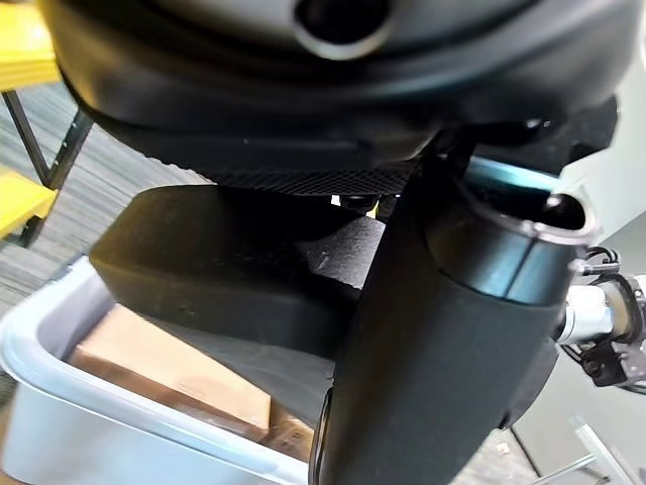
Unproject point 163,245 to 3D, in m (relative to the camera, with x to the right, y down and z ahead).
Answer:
(-0.053, -0.003, 0.093)

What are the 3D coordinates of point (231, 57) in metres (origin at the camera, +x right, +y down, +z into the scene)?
(-0.016, -0.030, 0.046)

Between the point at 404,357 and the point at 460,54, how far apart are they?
0.055 metres

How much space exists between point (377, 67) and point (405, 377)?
5.9 cm

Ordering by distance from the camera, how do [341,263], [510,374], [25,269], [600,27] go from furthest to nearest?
1. [25,269]
2. [341,263]
3. [510,374]
4. [600,27]

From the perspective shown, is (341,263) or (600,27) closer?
(600,27)

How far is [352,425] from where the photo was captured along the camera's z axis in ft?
0.251

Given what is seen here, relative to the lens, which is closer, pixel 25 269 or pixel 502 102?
pixel 502 102

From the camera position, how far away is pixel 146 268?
9.0cm

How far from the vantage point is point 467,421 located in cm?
6.8

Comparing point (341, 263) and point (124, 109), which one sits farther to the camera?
point (341, 263)

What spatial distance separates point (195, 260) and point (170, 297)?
0.014m

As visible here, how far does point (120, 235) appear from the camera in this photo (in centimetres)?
9.8

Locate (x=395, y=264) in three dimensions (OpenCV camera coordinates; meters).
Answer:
(0.013, 0.002, 0.069)

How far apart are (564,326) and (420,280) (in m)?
0.283

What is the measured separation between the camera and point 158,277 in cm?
8.9

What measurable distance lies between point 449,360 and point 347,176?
0.050m

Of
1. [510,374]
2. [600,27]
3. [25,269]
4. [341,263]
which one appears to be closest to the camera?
[600,27]

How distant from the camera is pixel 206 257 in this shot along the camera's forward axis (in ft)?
0.294

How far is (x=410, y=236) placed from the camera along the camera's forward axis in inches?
2.59

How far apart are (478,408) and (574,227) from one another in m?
0.042

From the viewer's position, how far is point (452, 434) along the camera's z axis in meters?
0.070

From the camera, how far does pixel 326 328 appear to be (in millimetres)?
87
